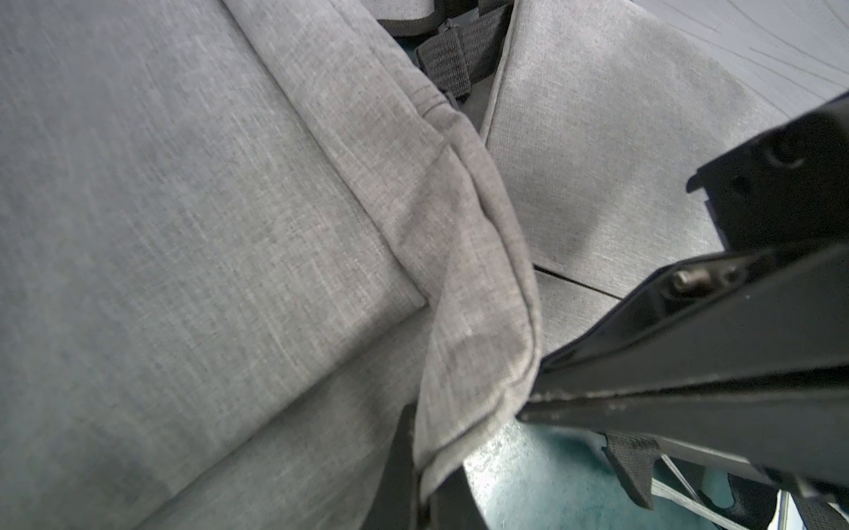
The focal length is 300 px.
State the lateral offset of the gray laptop bag at (183, 229) with respect to the gripper tips. -> left 0.069 m
fingertips to the gray laptop bag at (183, 229), forward component along the approach axis only? -> 0.019 m
What's the vertical misalignment between the gripper heading and the gray laptop bag at (183, 229), seen in the wrist cam? -> up 0.056 m
